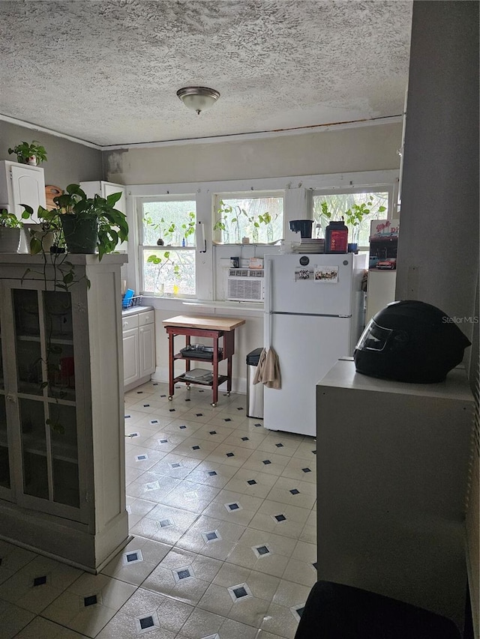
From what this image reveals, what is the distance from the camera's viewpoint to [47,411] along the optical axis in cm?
215

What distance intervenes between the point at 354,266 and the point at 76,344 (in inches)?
86.6

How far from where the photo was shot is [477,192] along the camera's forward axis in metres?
1.63

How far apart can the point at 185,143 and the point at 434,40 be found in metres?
3.42

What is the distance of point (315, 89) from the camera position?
3.13 m

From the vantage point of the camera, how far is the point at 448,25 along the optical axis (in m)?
1.62

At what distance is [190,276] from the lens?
16.4 feet

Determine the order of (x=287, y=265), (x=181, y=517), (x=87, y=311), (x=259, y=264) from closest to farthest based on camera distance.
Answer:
(x=87, y=311), (x=181, y=517), (x=287, y=265), (x=259, y=264)

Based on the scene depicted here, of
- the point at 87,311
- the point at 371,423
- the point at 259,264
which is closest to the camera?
the point at 371,423

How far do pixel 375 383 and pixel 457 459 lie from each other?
31cm

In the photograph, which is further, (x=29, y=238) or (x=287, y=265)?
(x=287, y=265)

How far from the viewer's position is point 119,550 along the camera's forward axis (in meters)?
2.26

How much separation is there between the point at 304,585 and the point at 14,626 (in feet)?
4.16

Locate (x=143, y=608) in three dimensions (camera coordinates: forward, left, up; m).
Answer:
(1.89, 0.42, -1.27)

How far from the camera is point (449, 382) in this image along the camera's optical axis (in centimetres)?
136

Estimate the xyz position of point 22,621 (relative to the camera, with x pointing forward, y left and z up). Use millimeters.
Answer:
(1814, 912, -1270)

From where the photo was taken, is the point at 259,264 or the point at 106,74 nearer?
the point at 106,74

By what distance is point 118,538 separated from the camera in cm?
227

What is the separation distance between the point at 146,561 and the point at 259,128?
3726 mm

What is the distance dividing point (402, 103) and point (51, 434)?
3.44 m

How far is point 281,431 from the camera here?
3.78 m

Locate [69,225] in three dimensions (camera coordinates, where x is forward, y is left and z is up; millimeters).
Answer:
(1948, 770, 423)

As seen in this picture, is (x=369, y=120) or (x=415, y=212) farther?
(x=369, y=120)
